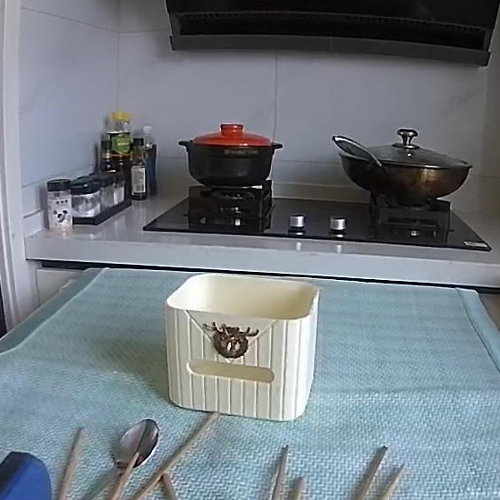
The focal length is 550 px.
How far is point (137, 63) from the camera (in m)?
1.51
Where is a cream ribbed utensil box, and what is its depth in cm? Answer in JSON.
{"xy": [241, 337], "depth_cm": 57.6}
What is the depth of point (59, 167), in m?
1.24
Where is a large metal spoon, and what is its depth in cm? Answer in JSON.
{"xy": [137, 442], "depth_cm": 52.8}
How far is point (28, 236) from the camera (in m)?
1.11
